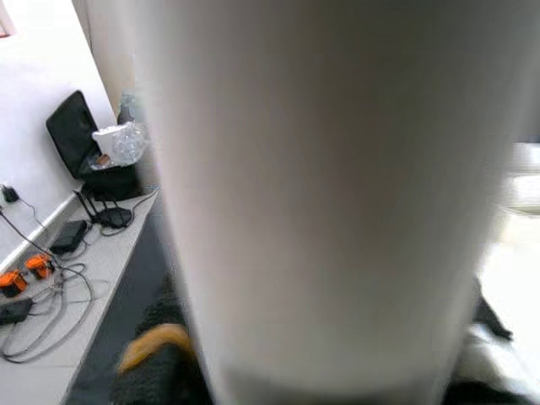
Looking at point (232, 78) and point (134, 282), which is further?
point (134, 282)

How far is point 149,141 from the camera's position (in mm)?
63

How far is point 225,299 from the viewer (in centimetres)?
6.6

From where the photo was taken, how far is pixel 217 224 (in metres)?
0.06

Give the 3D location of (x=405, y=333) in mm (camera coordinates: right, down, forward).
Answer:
(25, 25, 63)

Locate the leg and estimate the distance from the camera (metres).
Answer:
(329, 194), 0.051 metres

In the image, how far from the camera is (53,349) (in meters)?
1.08

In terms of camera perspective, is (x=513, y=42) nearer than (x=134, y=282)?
Yes

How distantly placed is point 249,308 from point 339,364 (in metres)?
0.02

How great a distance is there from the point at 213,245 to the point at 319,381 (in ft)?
0.11

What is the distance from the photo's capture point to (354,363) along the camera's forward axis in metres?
0.07

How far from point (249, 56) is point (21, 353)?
1398 mm

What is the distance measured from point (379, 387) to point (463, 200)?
0.135 feet

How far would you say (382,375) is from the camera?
66mm

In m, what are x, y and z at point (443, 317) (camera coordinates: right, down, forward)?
(0.031, 0.021, 0.061)

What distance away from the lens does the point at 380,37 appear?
4.6cm

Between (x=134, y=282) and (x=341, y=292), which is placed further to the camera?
(x=134, y=282)

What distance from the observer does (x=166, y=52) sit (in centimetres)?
5.1
